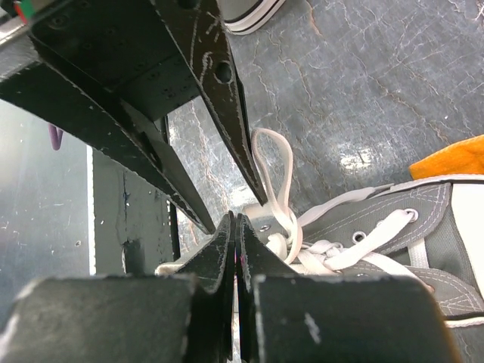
Q1. Hauling the grey sneaker at <416, 230> over to the shoe at <244, 15>, which side of the grey sneaker at <416, 230> is the leading side, left or right?
[a] left [b] right
A1. a

Q2. If the grey sneaker at <416, 230> and the shoe at <244, 15> swapped places, on which side of the shoe at <244, 15> would the grey sneaker at <416, 230> then be in the image, right or left?
[a] left [b] right
A2. a

Q3. If a second camera were placed far out along the first camera's view direction, facing back at it, which object would it see as closer, the grey sneaker at <416, 230> or the shoe at <244, 15>?
[a] the shoe [b] the grey sneaker
A3. a

